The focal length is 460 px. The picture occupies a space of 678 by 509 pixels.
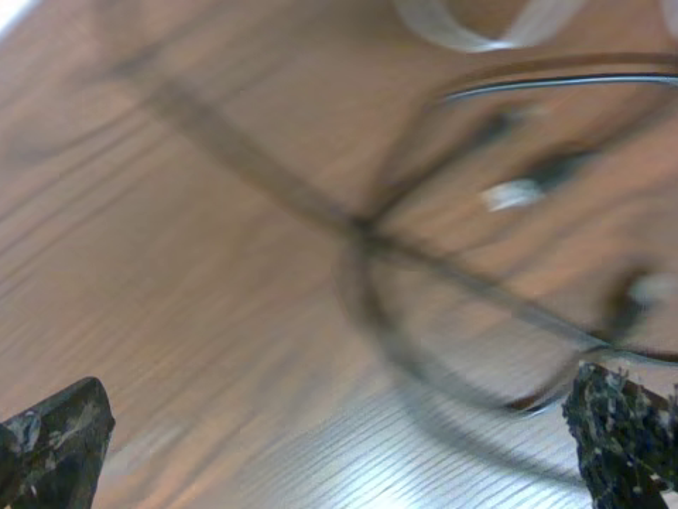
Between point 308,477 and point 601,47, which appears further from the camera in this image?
point 308,477

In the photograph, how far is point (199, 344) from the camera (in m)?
0.293

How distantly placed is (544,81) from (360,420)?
0.214 metres

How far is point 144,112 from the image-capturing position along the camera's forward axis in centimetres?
29.5

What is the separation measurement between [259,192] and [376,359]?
0.122 meters

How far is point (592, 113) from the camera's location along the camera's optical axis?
238 mm

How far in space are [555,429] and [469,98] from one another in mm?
184

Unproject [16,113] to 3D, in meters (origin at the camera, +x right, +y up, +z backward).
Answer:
(-0.230, 0.100, -0.316)

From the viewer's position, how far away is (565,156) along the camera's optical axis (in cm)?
24.1

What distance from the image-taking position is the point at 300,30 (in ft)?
0.885

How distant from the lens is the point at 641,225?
0.235 metres

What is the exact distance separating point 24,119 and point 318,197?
0.223 m

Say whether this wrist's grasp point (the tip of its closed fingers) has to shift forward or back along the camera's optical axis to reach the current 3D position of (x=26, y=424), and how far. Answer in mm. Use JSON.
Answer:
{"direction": "back", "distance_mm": 25}

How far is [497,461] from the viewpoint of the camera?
25.6 cm

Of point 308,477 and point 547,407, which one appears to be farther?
point 308,477

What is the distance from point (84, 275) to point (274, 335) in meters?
0.144

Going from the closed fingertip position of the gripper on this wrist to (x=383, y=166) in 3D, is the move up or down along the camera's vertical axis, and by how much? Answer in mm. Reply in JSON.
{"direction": "up", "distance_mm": 85}

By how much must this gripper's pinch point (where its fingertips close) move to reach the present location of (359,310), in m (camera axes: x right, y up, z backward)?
(0.015, 0.002, -0.174)

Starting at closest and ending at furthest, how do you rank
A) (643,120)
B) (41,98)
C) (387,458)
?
(643,120) → (387,458) → (41,98)

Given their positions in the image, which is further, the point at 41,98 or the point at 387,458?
the point at 41,98

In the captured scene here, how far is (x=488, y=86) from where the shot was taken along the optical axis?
248 mm

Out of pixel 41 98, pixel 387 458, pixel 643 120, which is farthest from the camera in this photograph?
pixel 41 98

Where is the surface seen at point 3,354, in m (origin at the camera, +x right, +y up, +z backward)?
(-0.248, -0.074, -0.329)

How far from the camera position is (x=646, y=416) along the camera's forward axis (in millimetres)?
75

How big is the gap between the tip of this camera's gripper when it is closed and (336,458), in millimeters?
202

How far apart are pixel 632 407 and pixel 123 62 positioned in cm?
32.8

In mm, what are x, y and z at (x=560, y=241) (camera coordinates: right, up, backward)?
(116, 7, -244)
